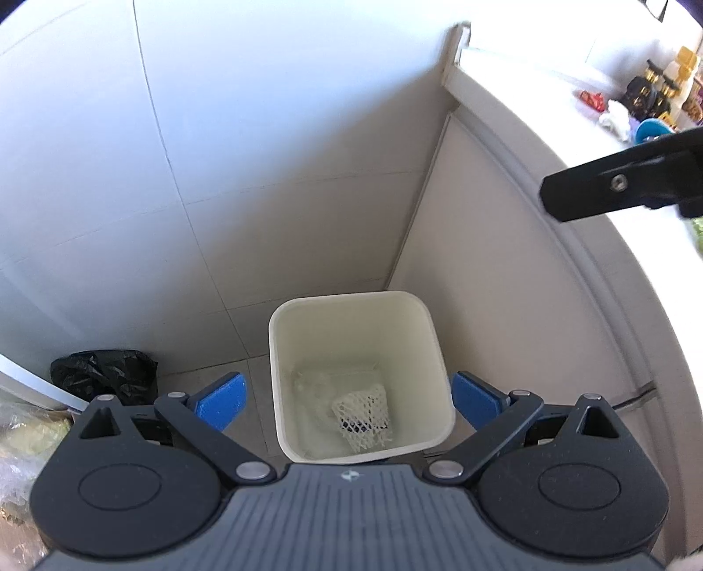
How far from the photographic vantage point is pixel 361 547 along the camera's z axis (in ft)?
0.13

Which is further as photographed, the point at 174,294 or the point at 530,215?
the point at 174,294

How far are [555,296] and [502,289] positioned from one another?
0.263ft

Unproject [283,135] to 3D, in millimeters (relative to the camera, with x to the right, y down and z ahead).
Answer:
(-77, -183, 326)

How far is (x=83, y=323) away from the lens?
0.47 m

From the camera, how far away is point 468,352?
16.83 inches

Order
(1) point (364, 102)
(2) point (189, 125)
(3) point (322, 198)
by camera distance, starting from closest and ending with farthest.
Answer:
(2) point (189, 125) → (1) point (364, 102) → (3) point (322, 198)

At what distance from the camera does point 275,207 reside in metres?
0.41

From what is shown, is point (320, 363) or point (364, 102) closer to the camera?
point (364, 102)

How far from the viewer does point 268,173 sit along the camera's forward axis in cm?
36.4

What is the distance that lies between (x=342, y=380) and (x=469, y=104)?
0.48 metres

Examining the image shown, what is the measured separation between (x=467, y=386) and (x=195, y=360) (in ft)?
2.48

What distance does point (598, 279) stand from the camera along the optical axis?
0.20 m

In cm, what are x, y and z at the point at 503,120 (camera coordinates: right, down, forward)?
(14.2, -16.6, 24.6)

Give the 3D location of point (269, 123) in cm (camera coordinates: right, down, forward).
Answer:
(-8.9, -19.0, 30.7)

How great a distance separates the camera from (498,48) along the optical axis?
0.27 m

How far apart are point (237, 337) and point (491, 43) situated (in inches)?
27.90

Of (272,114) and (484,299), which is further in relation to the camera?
(484,299)

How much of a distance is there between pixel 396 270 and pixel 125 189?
486 millimetres

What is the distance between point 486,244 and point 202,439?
1.158 ft

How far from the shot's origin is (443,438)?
350 mm

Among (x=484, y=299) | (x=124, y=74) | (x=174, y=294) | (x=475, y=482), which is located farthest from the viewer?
(x=174, y=294)

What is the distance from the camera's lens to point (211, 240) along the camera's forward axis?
426 millimetres
